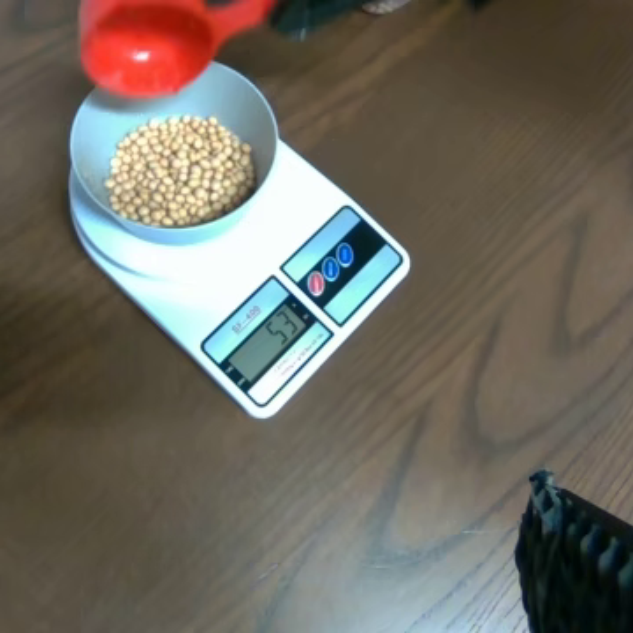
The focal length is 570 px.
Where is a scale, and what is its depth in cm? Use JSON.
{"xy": [259, 296], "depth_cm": 36.6}
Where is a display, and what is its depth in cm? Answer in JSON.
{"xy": [282, 327], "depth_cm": 36.4}
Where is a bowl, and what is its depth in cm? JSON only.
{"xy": [224, 97], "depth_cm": 35.9}
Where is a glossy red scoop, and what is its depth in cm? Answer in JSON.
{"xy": [153, 41], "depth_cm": 27.2}
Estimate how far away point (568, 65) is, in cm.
46.7
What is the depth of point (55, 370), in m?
0.366
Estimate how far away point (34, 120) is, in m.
0.428
